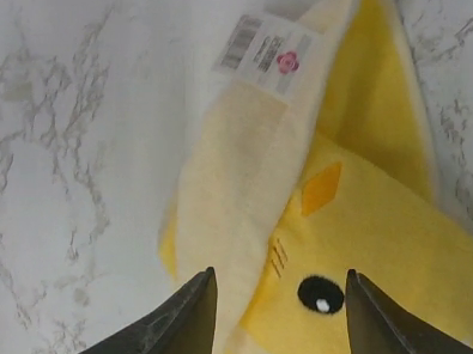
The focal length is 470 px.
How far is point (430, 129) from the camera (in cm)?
21.1
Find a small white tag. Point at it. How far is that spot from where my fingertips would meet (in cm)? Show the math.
Where the fingertips would meet: at (279, 283), depth ≈ 14.9 cm
Small white tag: at (267, 54), depth ≈ 18.9 cm
Forward = object depth − fingertip depth = 18.9 − 14.9 = 4.0 cm
Right of the fingertips ≈ -0.5 cm
Down from the fingertips ≈ -8.7 cm
Straight-line distance = √(forward² + right² + down²) = √(4.0² + (-0.5)² + (-8.7)²) = 9.6 cm
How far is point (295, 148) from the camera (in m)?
0.19
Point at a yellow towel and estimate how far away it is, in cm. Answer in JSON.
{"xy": [309, 189], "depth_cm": 19.5}
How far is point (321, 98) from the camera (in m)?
0.18
